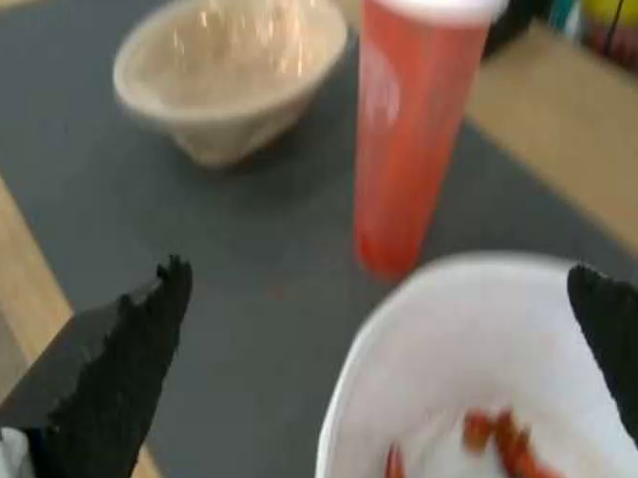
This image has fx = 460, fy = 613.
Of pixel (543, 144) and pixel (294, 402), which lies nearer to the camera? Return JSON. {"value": "pixel (294, 402)"}
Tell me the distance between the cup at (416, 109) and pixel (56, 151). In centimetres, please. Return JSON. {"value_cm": 34.0}
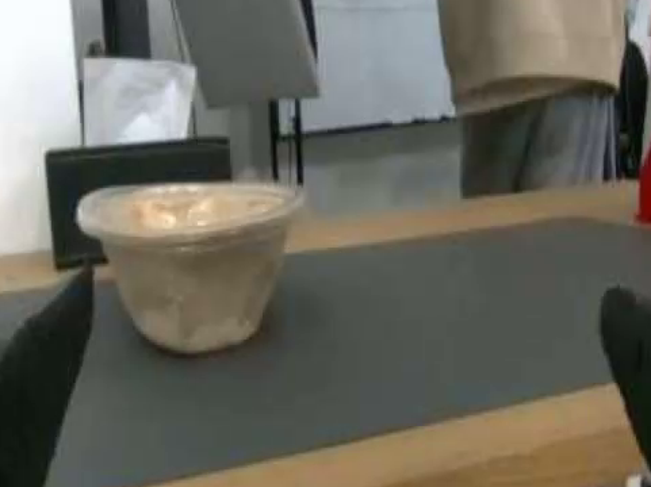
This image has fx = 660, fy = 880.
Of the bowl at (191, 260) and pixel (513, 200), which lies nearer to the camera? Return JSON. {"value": "bowl at (191, 260)"}
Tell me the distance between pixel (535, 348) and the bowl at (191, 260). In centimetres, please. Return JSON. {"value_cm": 20.4}
